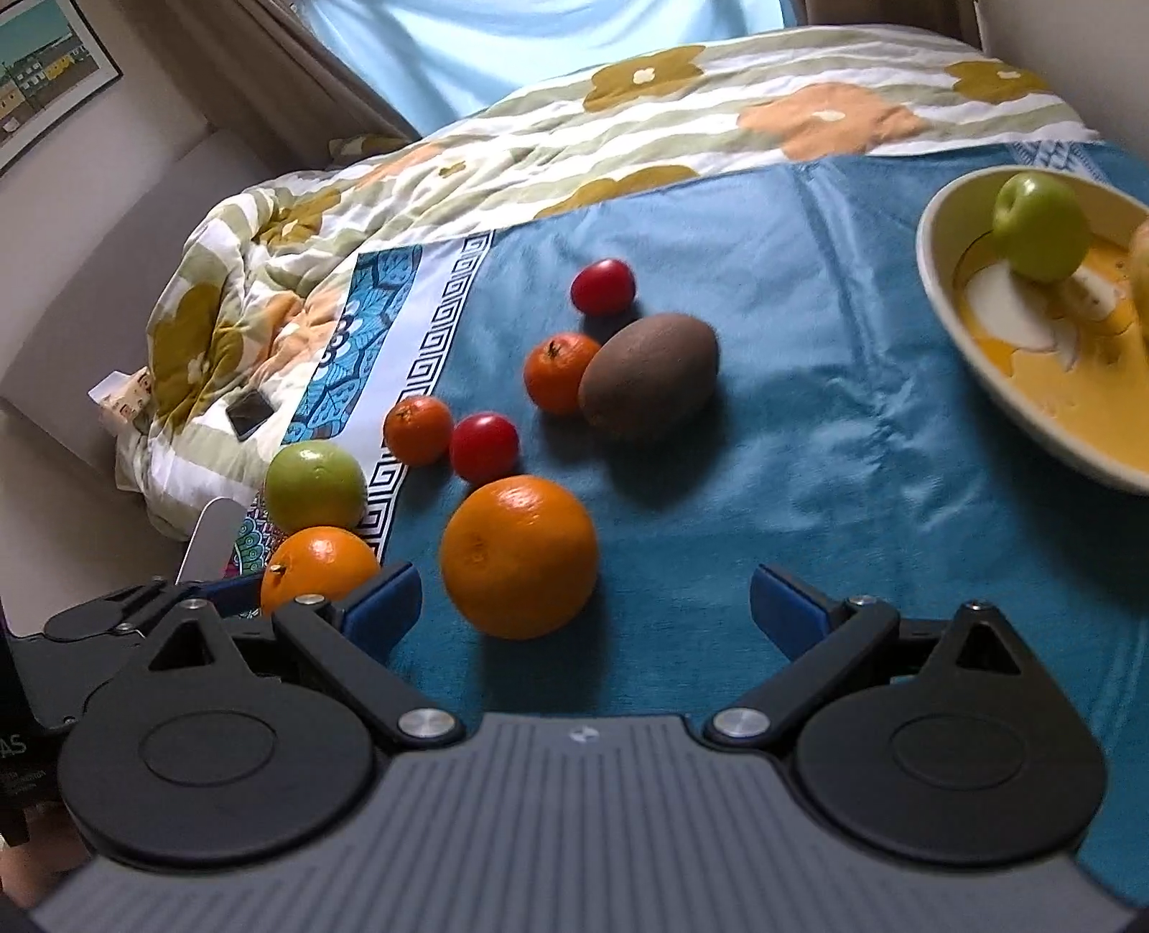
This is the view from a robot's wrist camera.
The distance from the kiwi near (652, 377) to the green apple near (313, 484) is 16.4 centimeters.
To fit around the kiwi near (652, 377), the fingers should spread 6.4 centimeters.
